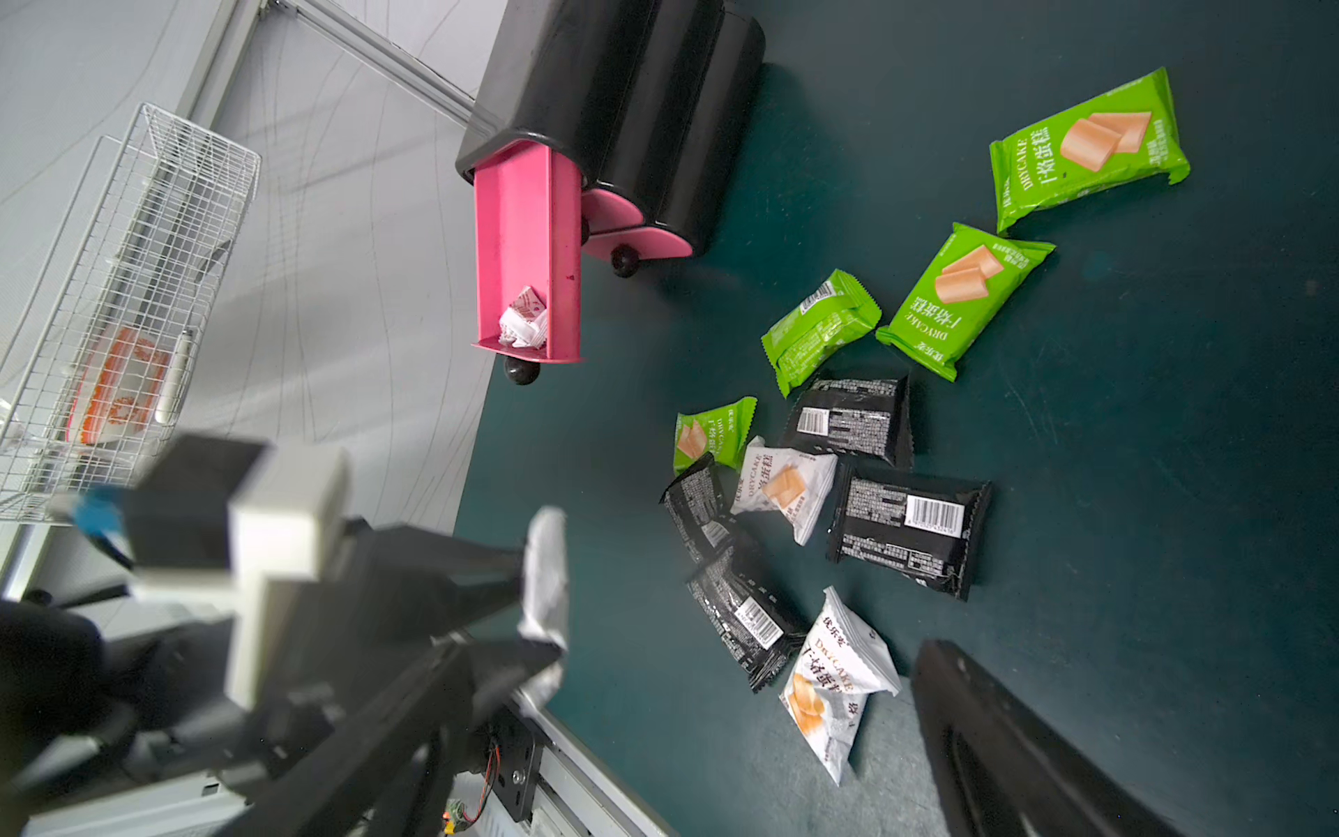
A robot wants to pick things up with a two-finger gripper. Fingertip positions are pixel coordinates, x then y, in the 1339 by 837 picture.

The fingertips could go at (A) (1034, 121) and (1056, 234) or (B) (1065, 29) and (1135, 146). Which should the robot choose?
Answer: A

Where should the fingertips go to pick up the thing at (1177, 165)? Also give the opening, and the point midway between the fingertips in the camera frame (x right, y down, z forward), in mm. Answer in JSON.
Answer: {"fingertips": [[1073, 96], [1098, 225]], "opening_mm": 78, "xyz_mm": [210, -122, 244]}

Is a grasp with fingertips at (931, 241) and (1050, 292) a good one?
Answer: Yes

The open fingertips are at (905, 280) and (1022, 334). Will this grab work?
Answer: Yes

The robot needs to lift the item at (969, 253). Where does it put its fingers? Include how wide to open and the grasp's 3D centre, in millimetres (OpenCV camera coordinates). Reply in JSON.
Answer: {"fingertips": [[914, 278], [1019, 325]], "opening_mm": 67, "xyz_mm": [161, -59, 270]}

